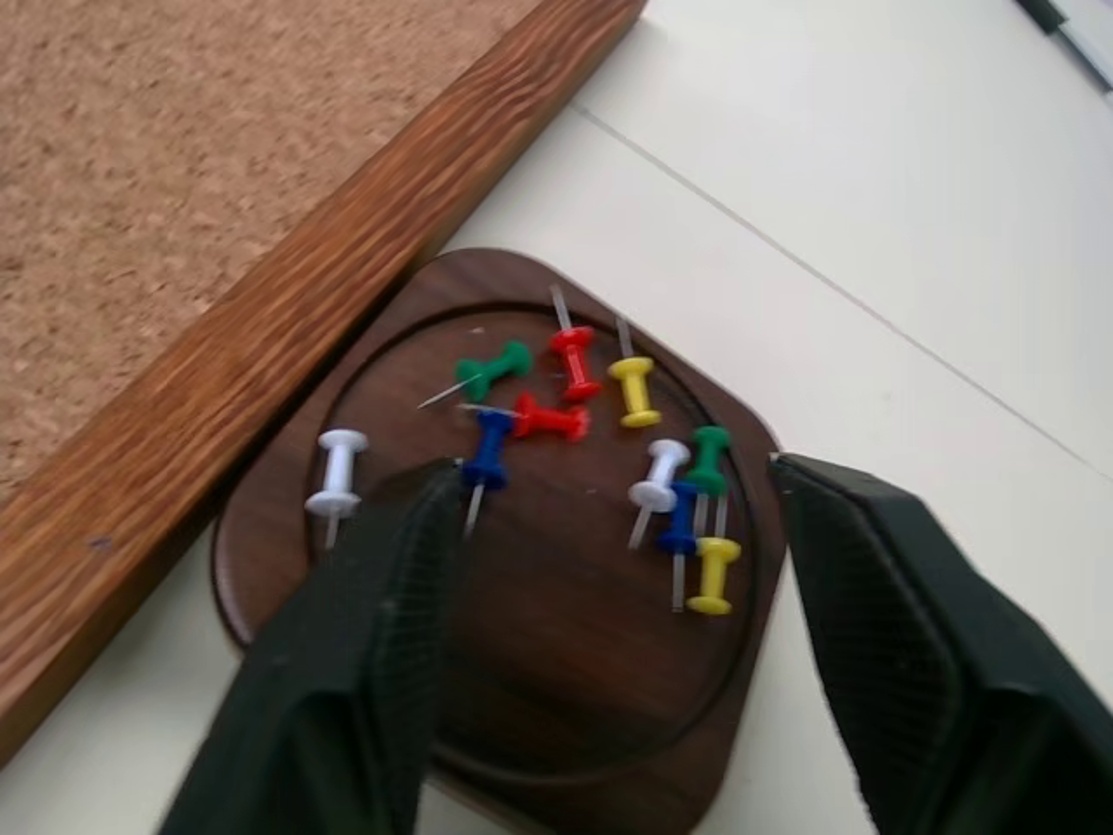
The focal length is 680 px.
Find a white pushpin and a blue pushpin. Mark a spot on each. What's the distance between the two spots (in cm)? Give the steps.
White pushpin: pixel (651, 494), depth ≈ 13.3 cm
Blue pushpin: pixel (679, 540), depth ≈ 13.2 cm
Difference in the image plane ≈ 1.0 cm
Depth difference = 13.3 − 13.2 = 0.1 cm
Total distance = √(difference in the image plane² + depth difference²) = √(1.0² + 0.1²) = 1.0 cm
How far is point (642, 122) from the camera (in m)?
0.194
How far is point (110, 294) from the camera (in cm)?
10.6
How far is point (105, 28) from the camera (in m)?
0.126
